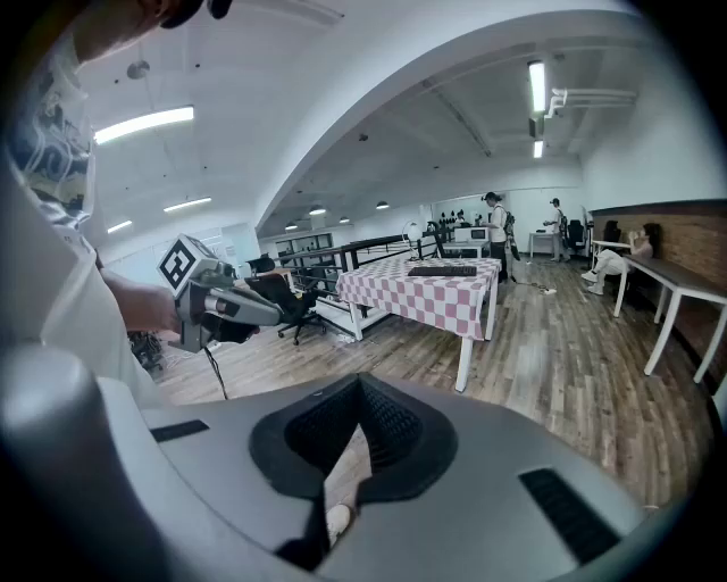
Q: From the camera, how far is the keyboard? Measure in m. Tell me briefly. Write "missing" for anything that's not in the picture.
A: About 1.10 m from the camera.
